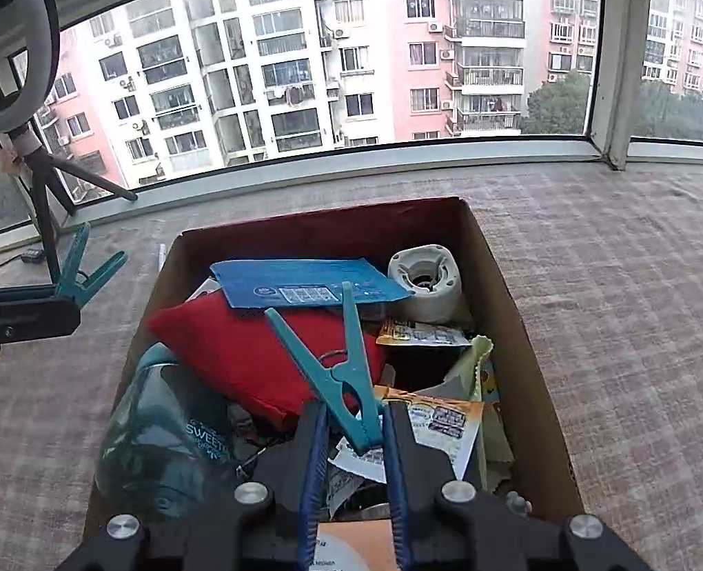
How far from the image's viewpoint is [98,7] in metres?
0.372

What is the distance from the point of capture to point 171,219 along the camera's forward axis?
547 millimetres

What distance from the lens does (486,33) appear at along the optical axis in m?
0.472

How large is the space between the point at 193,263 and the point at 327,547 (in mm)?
281

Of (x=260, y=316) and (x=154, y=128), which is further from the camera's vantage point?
(x=154, y=128)

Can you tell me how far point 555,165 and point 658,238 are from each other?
19.7 cm

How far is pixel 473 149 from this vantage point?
0.566 m

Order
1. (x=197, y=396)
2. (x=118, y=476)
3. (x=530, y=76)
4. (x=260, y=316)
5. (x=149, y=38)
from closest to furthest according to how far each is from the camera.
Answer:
(x=118, y=476)
(x=197, y=396)
(x=260, y=316)
(x=149, y=38)
(x=530, y=76)

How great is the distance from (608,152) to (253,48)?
53.1cm

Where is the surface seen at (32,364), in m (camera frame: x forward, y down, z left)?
(0.376, 0.086, 0.364)

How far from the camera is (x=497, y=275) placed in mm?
272

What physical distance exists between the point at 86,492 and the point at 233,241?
25.2 cm

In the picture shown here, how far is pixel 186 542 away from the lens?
65 millimetres

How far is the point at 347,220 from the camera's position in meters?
0.353

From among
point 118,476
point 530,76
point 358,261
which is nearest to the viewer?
point 118,476

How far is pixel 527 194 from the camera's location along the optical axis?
501 mm

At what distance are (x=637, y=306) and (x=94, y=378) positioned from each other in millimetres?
538

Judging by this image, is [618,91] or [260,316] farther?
[618,91]

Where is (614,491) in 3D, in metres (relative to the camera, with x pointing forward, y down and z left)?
(0.228, 0.142, -0.184)

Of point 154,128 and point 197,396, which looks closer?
point 197,396

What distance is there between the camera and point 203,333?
8.68 inches

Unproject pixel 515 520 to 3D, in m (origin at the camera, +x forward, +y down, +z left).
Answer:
(0.066, 0.044, -0.031)

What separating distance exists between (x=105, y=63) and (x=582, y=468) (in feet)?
2.282
